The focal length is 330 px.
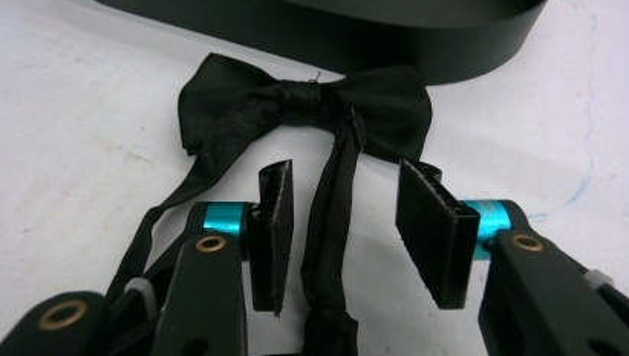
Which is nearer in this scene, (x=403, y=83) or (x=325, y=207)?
(x=325, y=207)

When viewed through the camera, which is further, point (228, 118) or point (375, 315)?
point (228, 118)

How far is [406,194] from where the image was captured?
3.55 inches

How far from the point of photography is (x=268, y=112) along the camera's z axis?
5.07 inches

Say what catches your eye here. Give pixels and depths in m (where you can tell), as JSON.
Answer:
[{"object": "black oval tray", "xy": [371, 38], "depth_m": 0.139}, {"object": "black satin bow tie", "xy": [302, 107]}]

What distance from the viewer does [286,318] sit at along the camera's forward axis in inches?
3.92

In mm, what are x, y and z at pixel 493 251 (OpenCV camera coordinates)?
(37, 15, 68)

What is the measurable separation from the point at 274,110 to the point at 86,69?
103 millimetres

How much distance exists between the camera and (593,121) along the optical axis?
14.4 centimetres

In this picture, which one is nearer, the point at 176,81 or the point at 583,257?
the point at 583,257

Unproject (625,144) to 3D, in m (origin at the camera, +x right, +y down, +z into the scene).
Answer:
(0.128, -0.014, 0.137)

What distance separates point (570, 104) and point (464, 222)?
128 millimetres

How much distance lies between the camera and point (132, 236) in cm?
11.3

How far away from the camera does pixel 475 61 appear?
0.149m

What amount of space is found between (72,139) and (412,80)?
5.64 inches

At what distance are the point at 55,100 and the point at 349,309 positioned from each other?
0.508 feet

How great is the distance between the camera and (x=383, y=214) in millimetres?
118

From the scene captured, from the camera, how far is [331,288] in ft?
0.323
